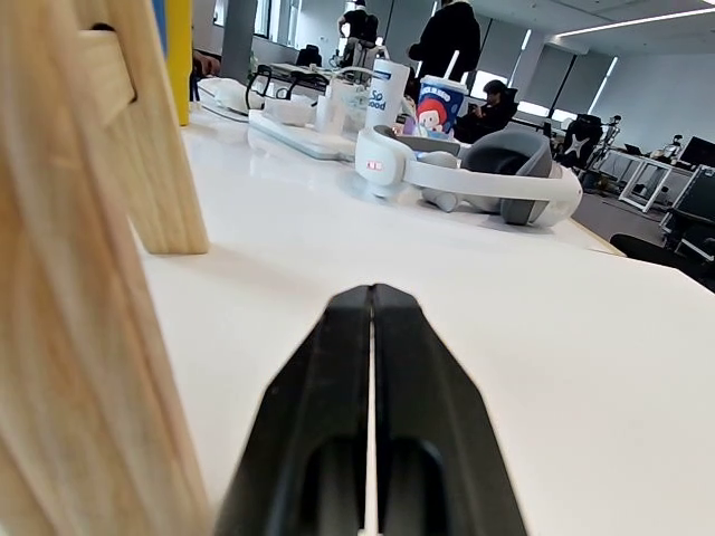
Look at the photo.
The depth at the spot at pixel (438,175) is 38.2 centimetres.
From the look of it, the spot at pixel (167,477) is 7.8 centimetres from the camera.
A straight line from the spot at pixel (167,477) to the spot at pixel (438,175) would be 36.9 centimetres long.
Looking through the camera, the spot at pixel (7,175) is about 4.9 centimetres away.
The distance between the camera and the spot at pixel (155,414) comes out to 7.2 centimetres.
